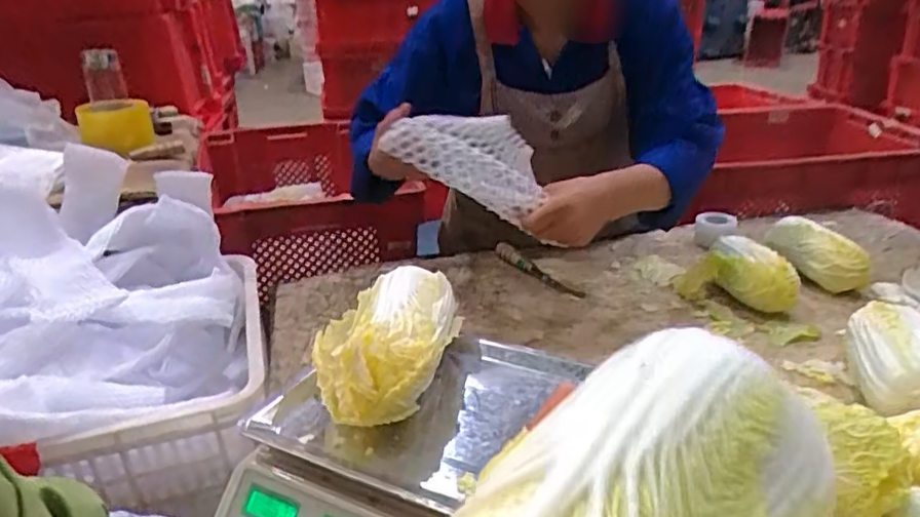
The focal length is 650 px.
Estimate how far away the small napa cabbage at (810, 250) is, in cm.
104.2
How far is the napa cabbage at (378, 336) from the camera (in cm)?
63.5
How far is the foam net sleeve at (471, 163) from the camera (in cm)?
82.0
